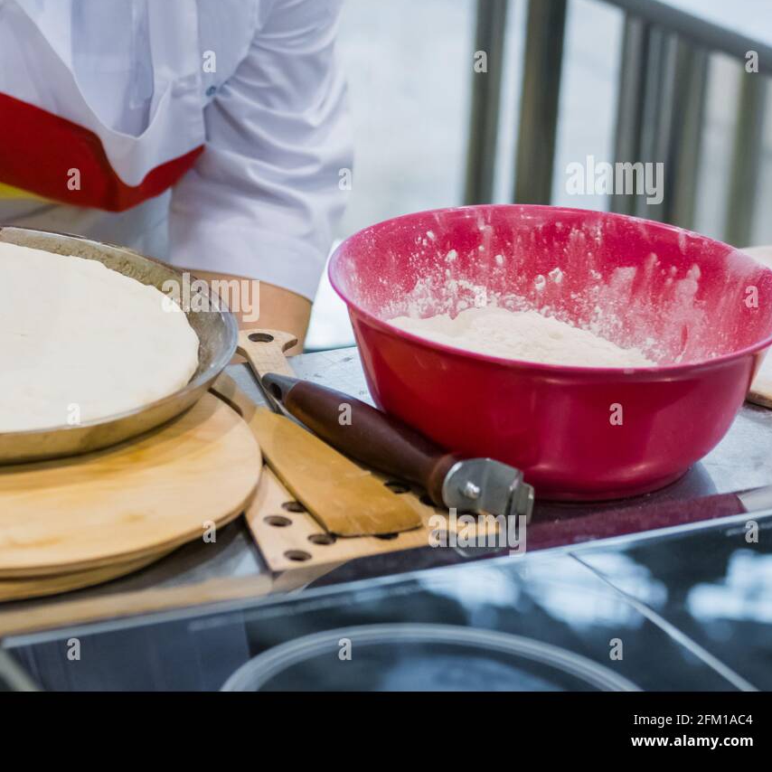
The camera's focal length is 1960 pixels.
The pizza cutter at (x=403, y=450) is at a depth of 112.6 cm.
The spot at pixel (x=198, y=63) is more remote from the camera than the spot at pixel (x=375, y=425) by 40.5 cm.
The spot at pixel (x=59, y=4) lies at roughly 148.0 cm from the camera.
In the real scene, the spot at pixel (x=698, y=424) and the pizza cutter at (x=403, y=450) are separated by 16.6 cm, point to point.
The spot at pixel (x=698, y=424) appears at a camera distance of 110.8 cm.
